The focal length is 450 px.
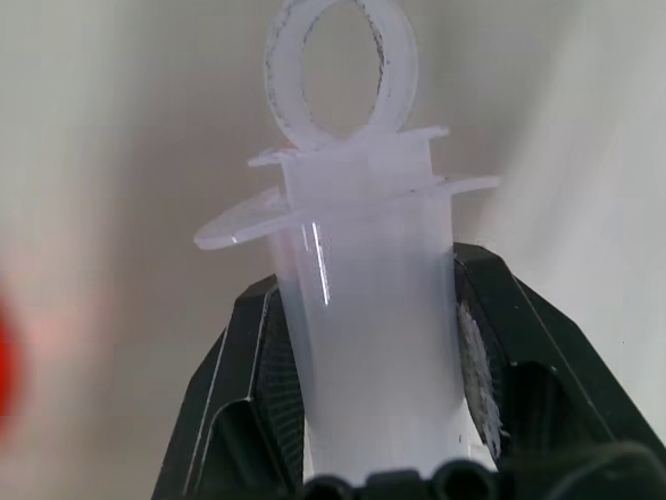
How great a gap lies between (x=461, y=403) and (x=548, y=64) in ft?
0.255

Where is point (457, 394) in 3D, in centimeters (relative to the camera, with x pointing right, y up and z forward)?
(2.3, -2.7, 8.3)

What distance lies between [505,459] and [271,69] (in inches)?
2.82

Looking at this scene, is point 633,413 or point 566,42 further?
point 566,42

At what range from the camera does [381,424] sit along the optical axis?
82mm

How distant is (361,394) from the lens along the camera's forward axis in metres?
0.081

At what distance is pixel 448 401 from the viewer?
8.2 cm

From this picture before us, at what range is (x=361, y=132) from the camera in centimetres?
7.6

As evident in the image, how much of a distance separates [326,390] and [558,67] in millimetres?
88

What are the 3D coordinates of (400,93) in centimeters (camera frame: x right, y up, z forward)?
(1.2, 2.8, 8.1)

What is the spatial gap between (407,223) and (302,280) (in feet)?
0.066

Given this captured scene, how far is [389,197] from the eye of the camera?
74 mm

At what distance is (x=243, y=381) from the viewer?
0.064 metres

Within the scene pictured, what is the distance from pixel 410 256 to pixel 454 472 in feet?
0.109

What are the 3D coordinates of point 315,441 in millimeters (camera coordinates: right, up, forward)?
(-3, -37, 87)

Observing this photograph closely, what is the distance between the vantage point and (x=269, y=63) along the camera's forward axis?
0.079 m

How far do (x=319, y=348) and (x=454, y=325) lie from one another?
2.5cm

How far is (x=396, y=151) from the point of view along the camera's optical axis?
2.91 inches

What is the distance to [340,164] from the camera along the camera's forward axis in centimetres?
7.4

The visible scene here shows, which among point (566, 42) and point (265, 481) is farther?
point (566, 42)
